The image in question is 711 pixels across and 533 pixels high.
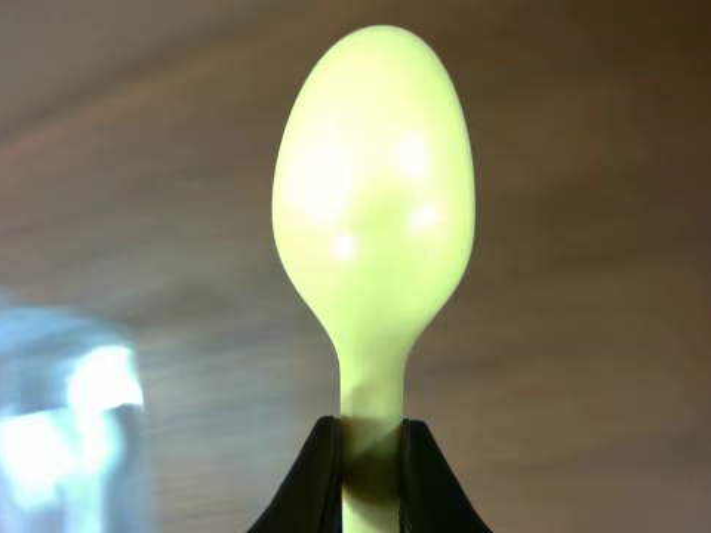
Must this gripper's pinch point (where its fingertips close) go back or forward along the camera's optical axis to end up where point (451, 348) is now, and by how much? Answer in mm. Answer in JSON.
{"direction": "forward", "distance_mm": 183}

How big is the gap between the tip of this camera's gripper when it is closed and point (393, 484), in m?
0.010

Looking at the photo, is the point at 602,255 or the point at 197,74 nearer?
the point at 602,255

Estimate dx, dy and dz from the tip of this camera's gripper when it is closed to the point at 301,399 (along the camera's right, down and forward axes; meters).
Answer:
(-0.036, 0.048, 0.205)

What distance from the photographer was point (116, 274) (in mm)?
362

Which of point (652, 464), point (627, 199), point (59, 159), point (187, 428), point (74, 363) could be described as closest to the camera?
point (652, 464)

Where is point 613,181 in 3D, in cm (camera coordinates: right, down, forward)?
(14.7, -4.8, 26.7)

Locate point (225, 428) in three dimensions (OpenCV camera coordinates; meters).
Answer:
(-0.083, 0.105, 0.312)

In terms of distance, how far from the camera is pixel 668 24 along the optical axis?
0.273 meters

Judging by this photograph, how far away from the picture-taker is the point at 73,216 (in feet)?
1.262

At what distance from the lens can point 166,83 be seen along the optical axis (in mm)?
382

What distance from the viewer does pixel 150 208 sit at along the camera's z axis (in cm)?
36.4

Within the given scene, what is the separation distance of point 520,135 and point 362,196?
0.791 feet

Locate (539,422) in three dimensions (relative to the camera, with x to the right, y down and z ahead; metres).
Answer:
(0.100, 0.085, 0.256)

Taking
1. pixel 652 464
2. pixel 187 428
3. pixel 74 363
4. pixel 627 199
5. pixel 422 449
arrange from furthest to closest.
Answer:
pixel 74 363 → pixel 187 428 → pixel 627 199 → pixel 652 464 → pixel 422 449

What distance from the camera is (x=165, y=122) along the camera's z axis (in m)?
0.375

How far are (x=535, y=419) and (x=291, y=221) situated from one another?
22.3 cm

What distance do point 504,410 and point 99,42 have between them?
0.410 meters

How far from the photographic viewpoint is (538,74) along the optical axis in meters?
0.292

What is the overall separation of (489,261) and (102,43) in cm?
35.0

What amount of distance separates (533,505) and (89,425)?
0.975 ft

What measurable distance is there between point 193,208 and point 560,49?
268 mm

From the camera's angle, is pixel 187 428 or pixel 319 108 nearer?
pixel 319 108

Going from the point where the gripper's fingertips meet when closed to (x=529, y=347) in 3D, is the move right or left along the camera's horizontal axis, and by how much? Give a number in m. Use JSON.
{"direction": "right", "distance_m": 0.094}

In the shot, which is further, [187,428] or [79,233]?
[79,233]

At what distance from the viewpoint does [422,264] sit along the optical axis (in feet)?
0.270

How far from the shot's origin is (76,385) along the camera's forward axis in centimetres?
35.3
